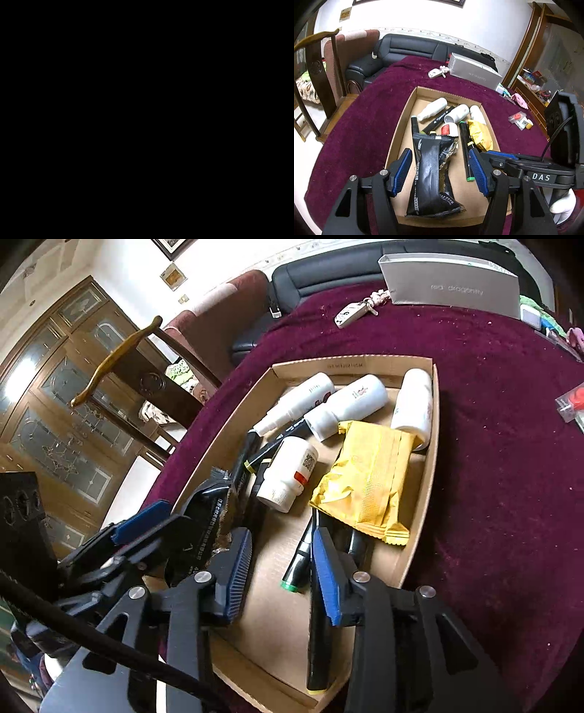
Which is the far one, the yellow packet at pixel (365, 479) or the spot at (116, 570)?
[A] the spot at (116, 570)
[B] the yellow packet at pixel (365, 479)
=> B
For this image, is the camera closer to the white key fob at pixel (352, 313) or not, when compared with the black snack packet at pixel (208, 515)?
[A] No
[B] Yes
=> A
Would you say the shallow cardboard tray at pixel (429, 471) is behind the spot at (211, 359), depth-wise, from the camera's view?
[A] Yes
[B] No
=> B
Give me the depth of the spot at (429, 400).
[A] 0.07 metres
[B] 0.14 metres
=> B
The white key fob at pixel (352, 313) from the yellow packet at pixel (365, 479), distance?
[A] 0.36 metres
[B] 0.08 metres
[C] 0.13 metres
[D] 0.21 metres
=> A
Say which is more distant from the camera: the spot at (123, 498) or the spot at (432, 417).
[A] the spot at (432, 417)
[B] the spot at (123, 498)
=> B
